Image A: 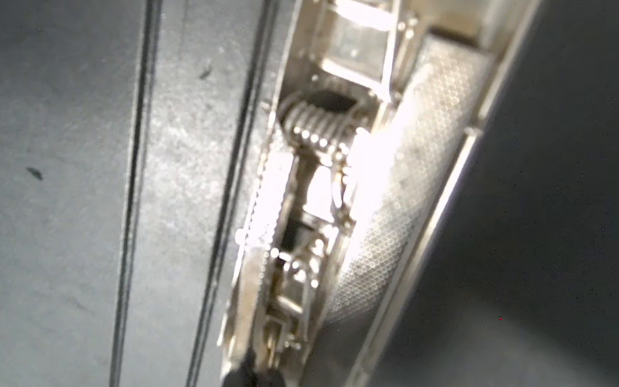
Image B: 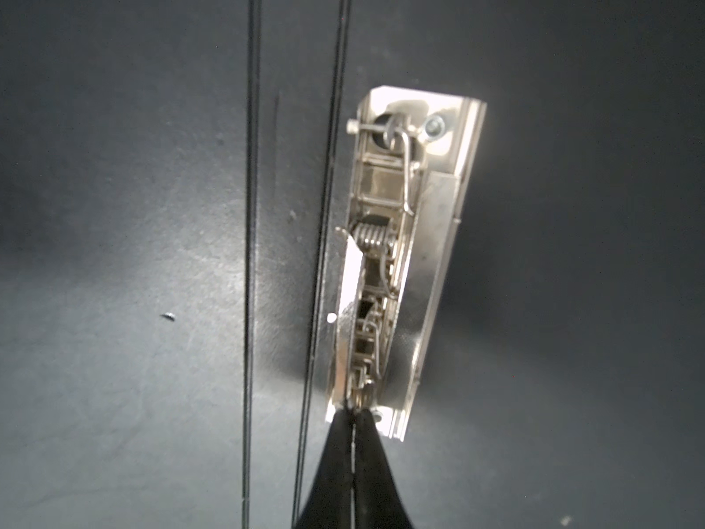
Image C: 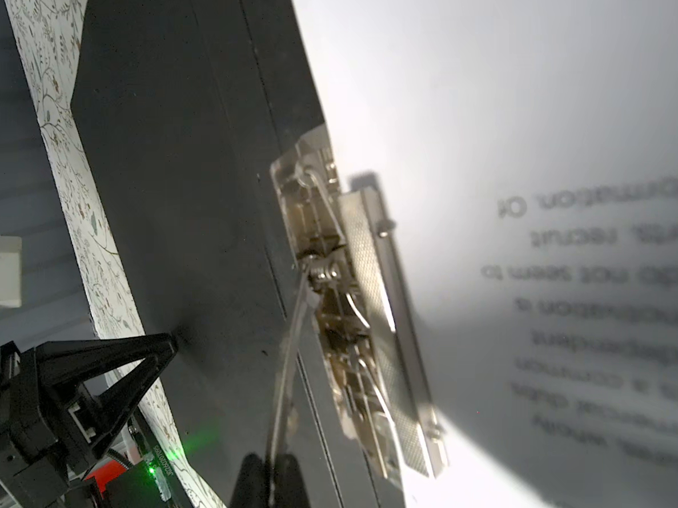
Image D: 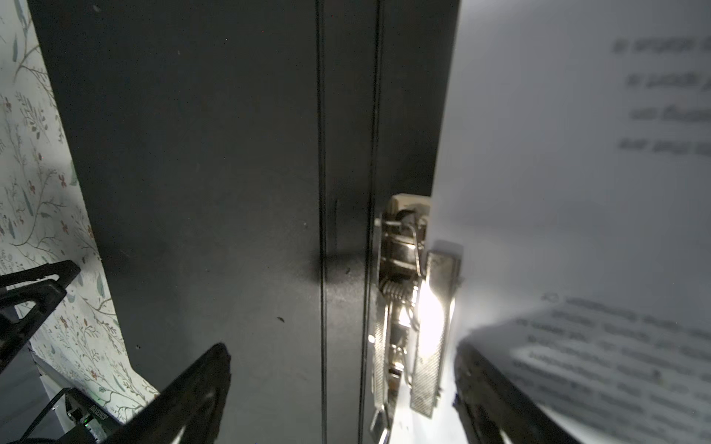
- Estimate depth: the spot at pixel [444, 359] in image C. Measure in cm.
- It's 9.1 centimeters away.
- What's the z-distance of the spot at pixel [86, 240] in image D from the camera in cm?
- Roughly 22.3 centimeters.
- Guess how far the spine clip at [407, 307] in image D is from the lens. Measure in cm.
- Around 9.3 centimeters.
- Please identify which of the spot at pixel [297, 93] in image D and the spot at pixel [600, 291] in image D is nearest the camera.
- That would be the spot at pixel [600, 291] in image D.
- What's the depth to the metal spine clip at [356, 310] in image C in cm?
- The camera is 10.5 centimeters from the metal spine clip at [356, 310] in image C.
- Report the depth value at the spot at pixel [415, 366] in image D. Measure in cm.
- The spot at pixel [415, 366] in image D sits about 9.8 centimeters away.
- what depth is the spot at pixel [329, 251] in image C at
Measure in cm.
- Roughly 10.4 centimeters.
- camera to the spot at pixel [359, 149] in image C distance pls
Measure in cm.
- The depth is 8.7 centimeters.
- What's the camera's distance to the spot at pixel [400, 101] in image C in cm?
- That's 7.7 centimeters.
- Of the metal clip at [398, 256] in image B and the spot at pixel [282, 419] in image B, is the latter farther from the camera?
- Yes
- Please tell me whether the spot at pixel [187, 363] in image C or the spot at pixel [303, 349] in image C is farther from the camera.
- The spot at pixel [187, 363] in image C is further.
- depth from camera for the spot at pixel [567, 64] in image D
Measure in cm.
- That's 6.3 centimeters.
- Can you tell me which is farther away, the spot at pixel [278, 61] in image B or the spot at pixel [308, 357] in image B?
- My answer is the spot at pixel [308, 357] in image B.
